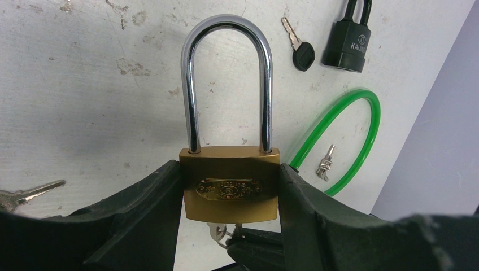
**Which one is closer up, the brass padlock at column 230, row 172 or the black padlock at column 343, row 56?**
Going with the brass padlock.

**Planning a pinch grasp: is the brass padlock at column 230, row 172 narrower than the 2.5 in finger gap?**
yes

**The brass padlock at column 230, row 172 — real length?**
About 4.5 in, I think.

